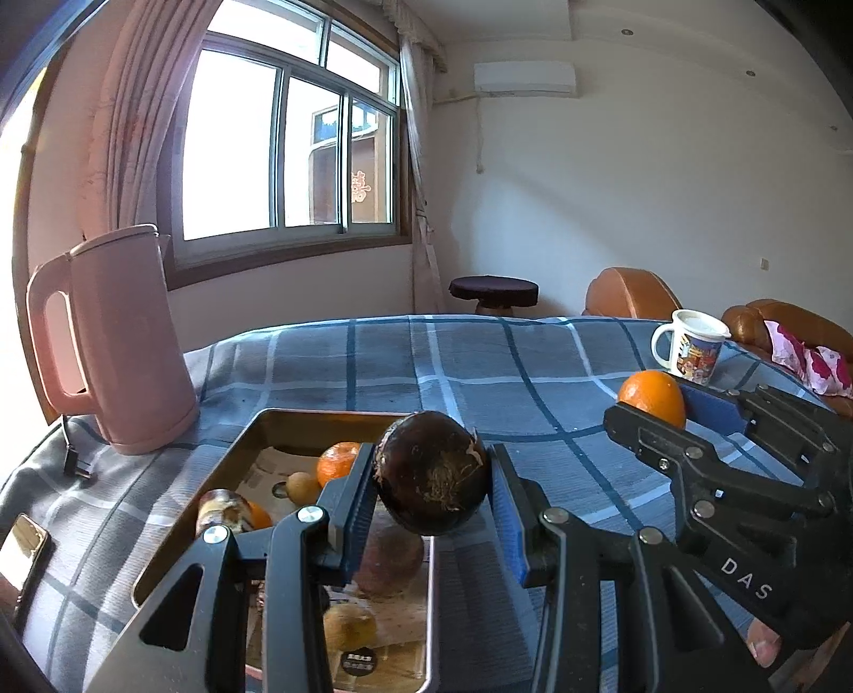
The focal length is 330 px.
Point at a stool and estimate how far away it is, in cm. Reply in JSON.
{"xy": [493, 293], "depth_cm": 205.8}
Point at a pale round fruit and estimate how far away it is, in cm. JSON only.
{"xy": [299, 485], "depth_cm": 20.5}
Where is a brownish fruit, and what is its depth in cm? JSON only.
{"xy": [386, 557], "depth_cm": 13.9}
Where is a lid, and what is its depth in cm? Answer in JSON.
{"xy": [702, 323], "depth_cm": 36.9}
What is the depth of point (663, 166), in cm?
164.3
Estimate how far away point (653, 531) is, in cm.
6.3
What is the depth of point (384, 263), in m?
2.094
